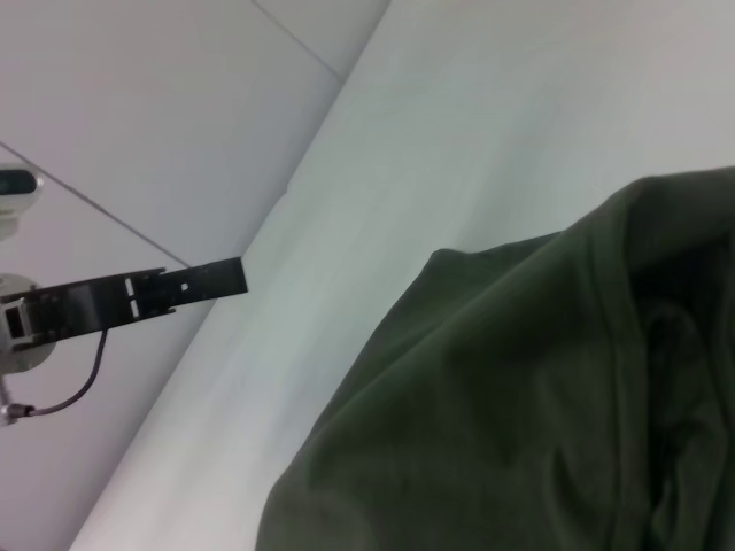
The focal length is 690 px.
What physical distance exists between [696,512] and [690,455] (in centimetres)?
2.1

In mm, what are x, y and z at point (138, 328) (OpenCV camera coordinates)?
(-297, 64, 881)

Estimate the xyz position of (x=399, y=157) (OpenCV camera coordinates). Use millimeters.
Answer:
(23, -115, 664)

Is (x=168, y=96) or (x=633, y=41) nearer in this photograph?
(x=633, y=41)

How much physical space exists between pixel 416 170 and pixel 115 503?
0.47m

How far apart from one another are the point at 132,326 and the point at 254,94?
371mm

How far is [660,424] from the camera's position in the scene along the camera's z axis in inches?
10.03

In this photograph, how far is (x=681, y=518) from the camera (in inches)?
8.99

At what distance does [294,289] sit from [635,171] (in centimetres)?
39.9

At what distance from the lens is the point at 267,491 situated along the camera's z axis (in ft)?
1.58

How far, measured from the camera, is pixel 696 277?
0.28m

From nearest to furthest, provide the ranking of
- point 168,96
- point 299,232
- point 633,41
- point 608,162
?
1. point 608,162
2. point 633,41
3. point 299,232
4. point 168,96

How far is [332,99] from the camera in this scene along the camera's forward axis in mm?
1067

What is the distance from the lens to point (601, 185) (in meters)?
0.37

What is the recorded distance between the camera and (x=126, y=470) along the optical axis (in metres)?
0.79

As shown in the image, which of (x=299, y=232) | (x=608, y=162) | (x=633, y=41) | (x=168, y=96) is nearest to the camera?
(x=608, y=162)

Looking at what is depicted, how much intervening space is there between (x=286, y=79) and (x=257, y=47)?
59mm

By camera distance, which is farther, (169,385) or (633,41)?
(169,385)

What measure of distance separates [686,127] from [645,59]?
87 millimetres

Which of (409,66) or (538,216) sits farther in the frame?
(409,66)

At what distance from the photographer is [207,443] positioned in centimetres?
63.2

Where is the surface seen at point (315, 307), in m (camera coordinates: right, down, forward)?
(-0.052, 0.026, 0.611)

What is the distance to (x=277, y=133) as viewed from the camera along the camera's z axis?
1012mm
